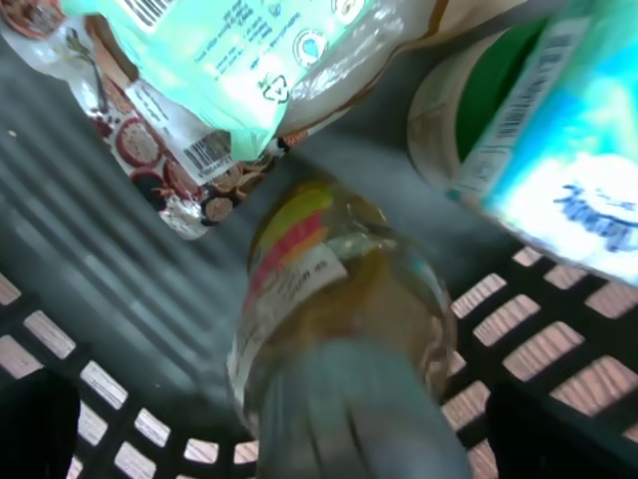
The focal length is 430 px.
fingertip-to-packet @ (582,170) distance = 8.6cm
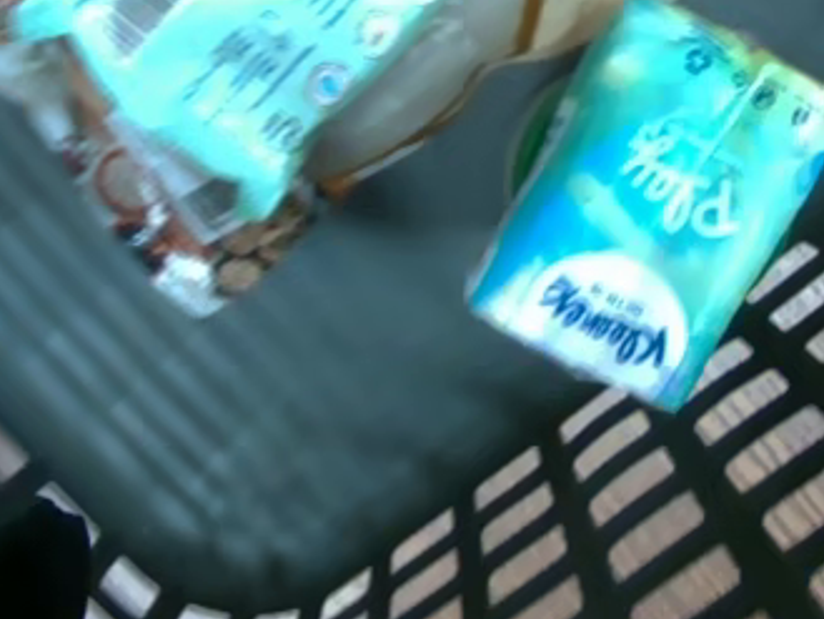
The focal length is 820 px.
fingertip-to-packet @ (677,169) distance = 9.4cm
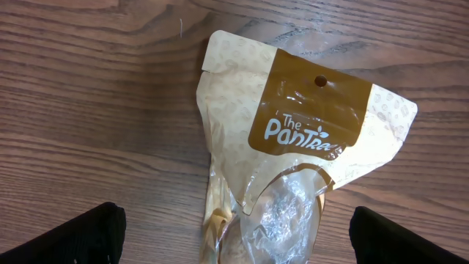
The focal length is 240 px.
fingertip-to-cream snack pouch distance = 7.8cm
